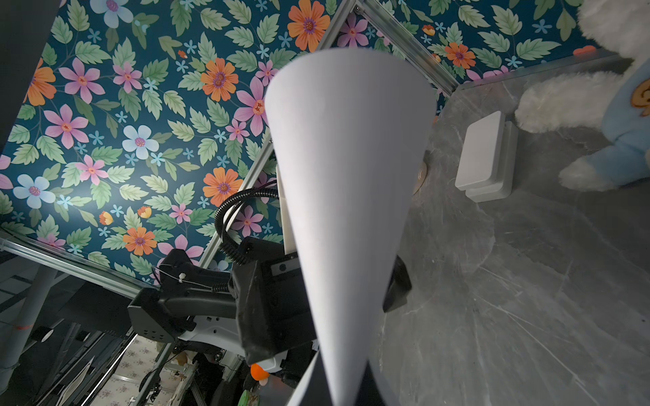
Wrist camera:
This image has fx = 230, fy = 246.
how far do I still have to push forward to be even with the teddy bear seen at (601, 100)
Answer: Close to 0.232 meters.
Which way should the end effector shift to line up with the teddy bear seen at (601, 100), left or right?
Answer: Easy: right.
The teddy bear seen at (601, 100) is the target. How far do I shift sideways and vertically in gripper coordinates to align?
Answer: It's 0.317 meters right and 0.064 meters up in the gripper's frame.
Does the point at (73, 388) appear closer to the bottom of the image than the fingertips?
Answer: Yes.
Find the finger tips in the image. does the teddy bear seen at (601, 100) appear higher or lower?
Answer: In the image, the teddy bear seen at (601, 100) appears higher than the finger tips.
